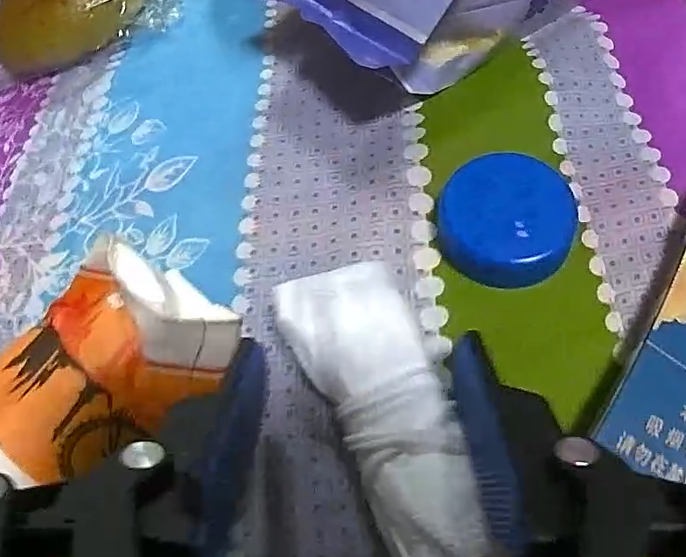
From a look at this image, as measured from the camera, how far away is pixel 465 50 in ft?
0.545

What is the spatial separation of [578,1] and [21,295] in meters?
0.239

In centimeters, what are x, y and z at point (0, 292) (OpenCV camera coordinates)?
(-12.2, 0.8, 16.4)

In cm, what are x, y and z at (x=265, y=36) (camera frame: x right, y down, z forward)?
(-3.3, -9.9, 20.5)

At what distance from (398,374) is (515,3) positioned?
0.128m

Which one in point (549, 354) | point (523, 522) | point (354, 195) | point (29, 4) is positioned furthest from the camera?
point (29, 4)

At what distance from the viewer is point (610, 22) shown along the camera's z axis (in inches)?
7.13

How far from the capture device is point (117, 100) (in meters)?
0.201

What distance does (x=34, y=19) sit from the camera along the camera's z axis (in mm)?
205

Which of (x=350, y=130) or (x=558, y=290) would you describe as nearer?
(x=558, y=290)

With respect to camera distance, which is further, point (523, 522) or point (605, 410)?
point (605, 410)

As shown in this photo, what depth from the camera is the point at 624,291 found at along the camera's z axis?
131 mm

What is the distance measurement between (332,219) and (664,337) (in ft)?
0.317

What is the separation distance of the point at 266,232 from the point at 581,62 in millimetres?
128

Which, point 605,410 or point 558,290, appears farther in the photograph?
point 558,290

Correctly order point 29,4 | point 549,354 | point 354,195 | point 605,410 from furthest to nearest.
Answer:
point 29,4 > point 354,195 > point 549,354 > point 605,410

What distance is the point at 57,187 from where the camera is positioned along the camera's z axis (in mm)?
183

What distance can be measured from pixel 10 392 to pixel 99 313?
0.034 metres

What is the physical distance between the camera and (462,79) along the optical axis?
0.574 ft

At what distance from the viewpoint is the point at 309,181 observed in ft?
0.538

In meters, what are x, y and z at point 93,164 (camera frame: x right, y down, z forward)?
(-0.095, -0.041, 0.185)

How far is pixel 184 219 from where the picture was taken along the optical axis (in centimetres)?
16.5

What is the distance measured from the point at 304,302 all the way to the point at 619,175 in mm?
102
